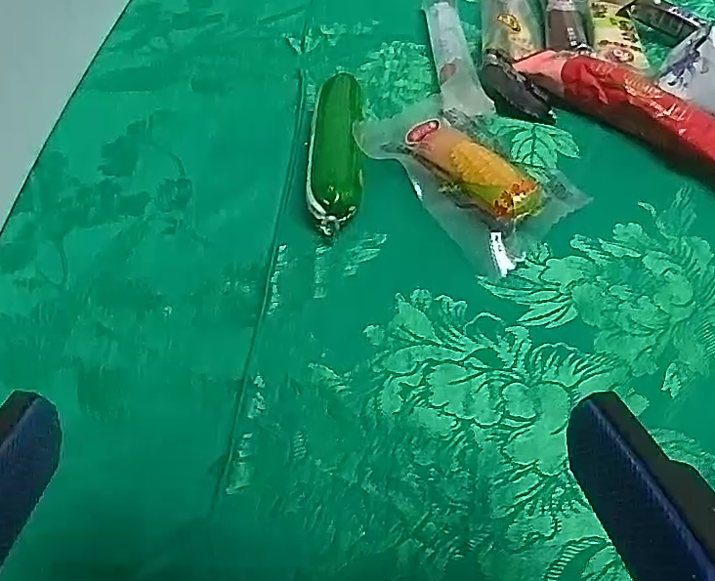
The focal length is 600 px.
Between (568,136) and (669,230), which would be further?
(568,136)

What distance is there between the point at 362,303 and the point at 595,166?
12.9 cm

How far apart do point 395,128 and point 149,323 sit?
5.16 inches

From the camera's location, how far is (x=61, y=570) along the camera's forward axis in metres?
0.151

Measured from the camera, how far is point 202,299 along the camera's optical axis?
0.216m

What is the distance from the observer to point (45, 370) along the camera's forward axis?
0.644ft

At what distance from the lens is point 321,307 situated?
212 mm

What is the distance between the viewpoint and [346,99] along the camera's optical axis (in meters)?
0.262

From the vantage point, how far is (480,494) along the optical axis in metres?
0.167

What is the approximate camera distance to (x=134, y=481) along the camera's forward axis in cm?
17.0

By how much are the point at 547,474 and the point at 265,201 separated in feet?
0.509

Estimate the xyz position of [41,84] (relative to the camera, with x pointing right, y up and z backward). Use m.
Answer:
(-0.168, 0.107, -0.275)

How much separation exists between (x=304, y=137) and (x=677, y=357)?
0.190 metres

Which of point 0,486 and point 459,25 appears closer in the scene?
point 0,486

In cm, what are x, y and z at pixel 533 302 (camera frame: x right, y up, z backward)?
(6.3, -0.5, -20.9)

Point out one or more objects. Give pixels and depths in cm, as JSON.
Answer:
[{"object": "green bedspread", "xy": [205, 334], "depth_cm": 20.6}, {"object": "small white pouch", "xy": [698, 70], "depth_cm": 26.2}]

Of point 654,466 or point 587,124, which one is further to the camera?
point 587,124

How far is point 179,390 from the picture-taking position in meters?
0.192
